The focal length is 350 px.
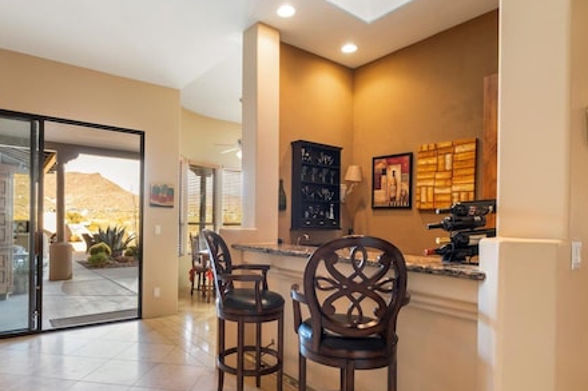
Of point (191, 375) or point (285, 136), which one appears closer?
point (191, 375)

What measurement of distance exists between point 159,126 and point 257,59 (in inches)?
75.1

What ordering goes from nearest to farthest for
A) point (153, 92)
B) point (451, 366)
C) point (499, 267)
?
point (499, 267) → point (451, 366) → point (153, 92)

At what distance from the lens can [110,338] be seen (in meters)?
3.39

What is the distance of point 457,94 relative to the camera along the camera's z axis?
11.6 feet

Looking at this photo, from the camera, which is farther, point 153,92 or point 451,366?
point 153,92

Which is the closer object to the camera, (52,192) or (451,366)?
(451,366)

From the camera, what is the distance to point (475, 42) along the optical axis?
11.4ft

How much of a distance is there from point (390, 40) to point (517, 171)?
263 cm

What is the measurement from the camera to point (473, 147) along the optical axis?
11.1ft

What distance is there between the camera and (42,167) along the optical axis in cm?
359

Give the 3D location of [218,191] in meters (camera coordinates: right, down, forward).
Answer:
(-1.47, -0.06, 6.44)

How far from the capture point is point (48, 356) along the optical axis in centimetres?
282

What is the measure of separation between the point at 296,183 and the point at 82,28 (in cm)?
253

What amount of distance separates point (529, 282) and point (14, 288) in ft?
15.0

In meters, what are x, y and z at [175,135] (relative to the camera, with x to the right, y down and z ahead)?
(-1.63, -0.81, 4.59)

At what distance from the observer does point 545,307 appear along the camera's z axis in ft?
4.84

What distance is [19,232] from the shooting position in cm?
349

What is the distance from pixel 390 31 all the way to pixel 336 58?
2.16ft

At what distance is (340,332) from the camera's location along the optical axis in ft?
4.97

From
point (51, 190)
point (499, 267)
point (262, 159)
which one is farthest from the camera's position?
point (51, 190)

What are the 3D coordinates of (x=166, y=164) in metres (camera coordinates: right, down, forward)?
(-1.74, -0.41, 4.50)

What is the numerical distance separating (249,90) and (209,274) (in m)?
3.49
